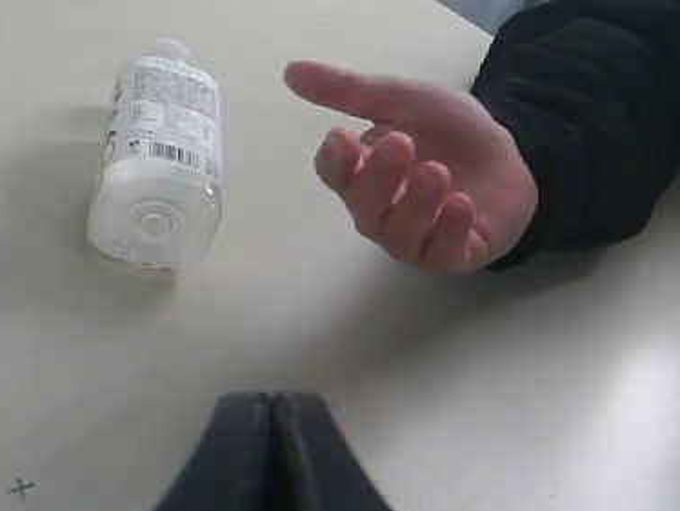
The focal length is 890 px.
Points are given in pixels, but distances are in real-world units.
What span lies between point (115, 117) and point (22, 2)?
0.779 feet

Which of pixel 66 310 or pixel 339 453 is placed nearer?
pixel 339 453

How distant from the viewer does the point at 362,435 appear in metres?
0.417

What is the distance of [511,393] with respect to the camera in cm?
48.3

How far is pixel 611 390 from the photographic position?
0.519 meters

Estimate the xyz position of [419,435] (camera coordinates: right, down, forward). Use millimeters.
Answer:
(37, 85, 431)

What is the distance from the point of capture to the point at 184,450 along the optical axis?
1.219 ft

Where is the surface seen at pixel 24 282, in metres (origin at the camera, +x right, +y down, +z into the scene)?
(-0.148, 0.013, 0.411)

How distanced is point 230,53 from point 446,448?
37.9 cm

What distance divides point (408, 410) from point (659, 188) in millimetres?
262

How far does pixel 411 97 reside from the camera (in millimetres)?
402

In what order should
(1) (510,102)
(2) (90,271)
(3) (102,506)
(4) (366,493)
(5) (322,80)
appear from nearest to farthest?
(4) (366,493) → (3) (102,506) → (5) (322,80) → (2) (90,271) → (1) (510,102)

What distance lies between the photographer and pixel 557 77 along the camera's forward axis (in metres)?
0.546

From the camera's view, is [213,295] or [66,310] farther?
[213,295]

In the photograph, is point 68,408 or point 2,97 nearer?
point 68,408

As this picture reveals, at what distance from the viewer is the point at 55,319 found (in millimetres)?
400

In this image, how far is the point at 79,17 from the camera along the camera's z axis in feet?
2.105

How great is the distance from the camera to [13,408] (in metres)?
0.354

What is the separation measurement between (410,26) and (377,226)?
54.7 cm

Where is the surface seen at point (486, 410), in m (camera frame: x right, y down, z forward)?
(0.073, 0.078, 0.464)

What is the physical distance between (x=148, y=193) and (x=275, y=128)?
0.219 metres

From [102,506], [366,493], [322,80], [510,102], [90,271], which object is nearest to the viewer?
[366,493]

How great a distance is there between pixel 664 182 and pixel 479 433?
0.258m
